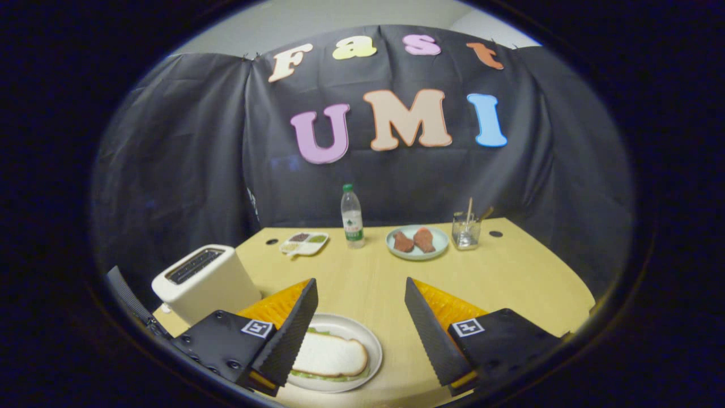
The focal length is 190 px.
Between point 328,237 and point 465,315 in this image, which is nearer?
point 465,315

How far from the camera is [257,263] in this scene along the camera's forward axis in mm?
543

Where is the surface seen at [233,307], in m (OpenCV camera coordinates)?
(-0.268, 0.220, 0.247)

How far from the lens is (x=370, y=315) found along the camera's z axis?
33.3 cm

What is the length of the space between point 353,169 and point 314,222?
378mm

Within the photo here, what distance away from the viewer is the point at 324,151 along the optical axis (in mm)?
839

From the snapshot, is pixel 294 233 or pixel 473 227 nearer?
pixel 473 227

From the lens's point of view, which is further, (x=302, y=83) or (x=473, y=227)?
(x=302, y=83)

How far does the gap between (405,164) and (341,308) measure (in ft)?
2.290

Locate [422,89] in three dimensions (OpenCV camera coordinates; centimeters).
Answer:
(25.2, -64.7, 65.6)

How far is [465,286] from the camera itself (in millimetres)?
381

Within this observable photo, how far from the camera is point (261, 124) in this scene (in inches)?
31.09

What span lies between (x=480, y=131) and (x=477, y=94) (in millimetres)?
238

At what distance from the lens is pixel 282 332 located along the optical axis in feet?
0.208

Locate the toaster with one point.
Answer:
[204,280]

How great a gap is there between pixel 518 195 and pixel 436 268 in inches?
26.12

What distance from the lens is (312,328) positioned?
27.6 cm

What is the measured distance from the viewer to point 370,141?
2.586ft

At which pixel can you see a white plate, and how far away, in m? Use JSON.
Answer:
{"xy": [371, 345], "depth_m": 0.233}
